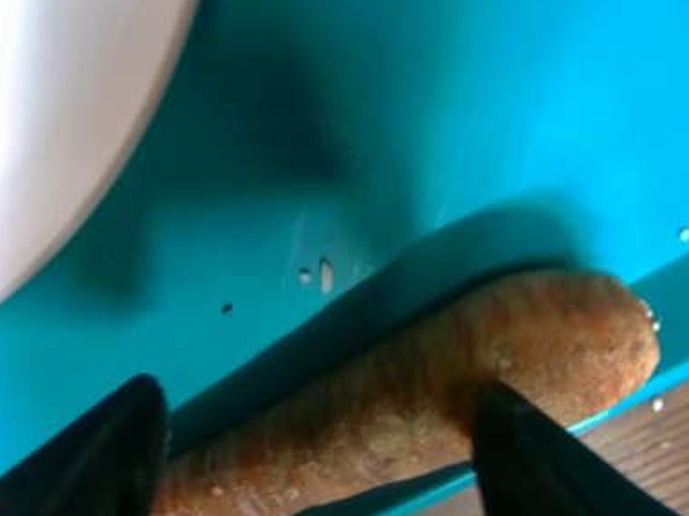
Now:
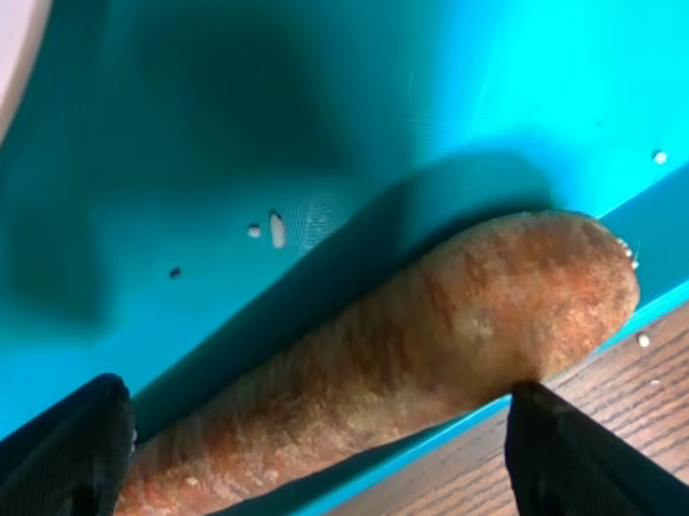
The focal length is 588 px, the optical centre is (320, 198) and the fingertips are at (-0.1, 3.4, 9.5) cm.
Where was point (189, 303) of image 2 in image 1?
[232, 331]
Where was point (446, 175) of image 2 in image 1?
[477, 231]
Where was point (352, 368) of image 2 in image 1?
[378, 390]
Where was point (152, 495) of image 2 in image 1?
[178, 502]
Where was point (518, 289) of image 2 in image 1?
[537, 328]
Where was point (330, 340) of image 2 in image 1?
[362, 364]
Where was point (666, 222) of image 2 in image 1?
out of view
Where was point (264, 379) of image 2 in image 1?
[296, 399]
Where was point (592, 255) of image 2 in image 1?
[611, 305]
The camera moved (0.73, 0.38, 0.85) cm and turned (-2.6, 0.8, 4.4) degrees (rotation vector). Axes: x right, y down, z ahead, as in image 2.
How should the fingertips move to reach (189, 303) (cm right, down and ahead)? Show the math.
In image 1: (232, 331)
Lens distortion: small
With the camera's turn undone = (232, 331) rotated by (2.6, -0.8, -4.4) degrees = (234, 310)
Disparity in x = 234 - 189 = 45 px
Pixels from centre = 234 - 320 = -86 px
Depth = (focal length · move right - pixels from centre · move ahead) / disparity = (588 · 0.73 - (-86) · 0.85) / 45 = (429.24 - (-73.1)) / 45 = 502.34 / 45 = 11.2 cm
Right of the camera = (x - centre x) · depth / focal length = (189 - 320) · 11.2 / 588 = -2.5 cm
Down from the camera = (y - centre y) · depth / focal length = (303 - 198) · 11.2 / 588 = 2.0 cm
From the fingertips = (right, down, depth) - fingertips = (-2.5, 2.0, 11.2) - (-0.1, 3.4, 9.5) = (-2.4, -1.4, 1.7) cm
Is that point where the fingertips would close? no
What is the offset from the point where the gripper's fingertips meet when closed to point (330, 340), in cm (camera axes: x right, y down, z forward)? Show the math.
In image 1: (362, 364)
Lens distortion: small
With the camera's turn undone = (362, 364) rotated by (2.6, -0.8, -4.4) degrees = (365, 332)
Disparity in x = 365 - 330 = 35 px
Pixels from centre = 365 - 320 = 45 px
Depth = (focal length · move right - pixels from centre · move ahead) / disparity = (588 · 0.73 - 45 · 0.85) / 35 = (429.24 - 38.25) / 35 = 390.99 / 35 = 11.2 cm
Right of the camera = (x - centre x) · depth / focal length = (330 - 320) · 11.2 / 588 = 0.2 cm
Down from the camera = (y - centre y) · depth / focal length = (340 - 198) · 11.2 / 588 = 2.7 cm
From the fingertips = (right, down, depth) - fingertips = (0.2, 2.7, 11.2) - (-0.1, 3.4, 9.5) = (0.3, -0.7, 1.7) cm
Is that point where the fingertips would close? no
